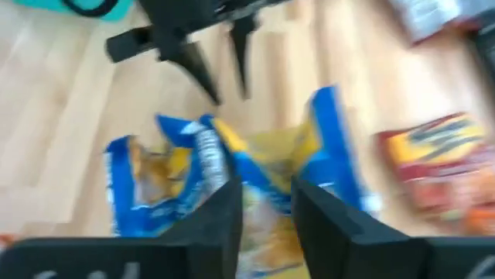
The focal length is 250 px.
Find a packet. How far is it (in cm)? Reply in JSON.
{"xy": [438, 153], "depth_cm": 28.8}
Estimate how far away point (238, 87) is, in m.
0.33
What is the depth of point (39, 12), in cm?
35.9
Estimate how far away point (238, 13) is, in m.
0.21
